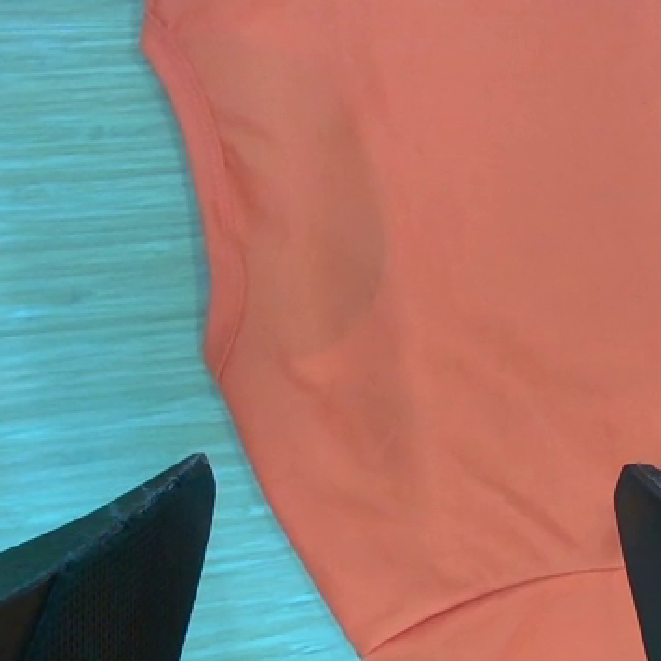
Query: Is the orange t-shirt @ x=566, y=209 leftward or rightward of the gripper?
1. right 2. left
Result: 1.
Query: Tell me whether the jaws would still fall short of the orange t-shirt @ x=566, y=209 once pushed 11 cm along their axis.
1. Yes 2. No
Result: 1.
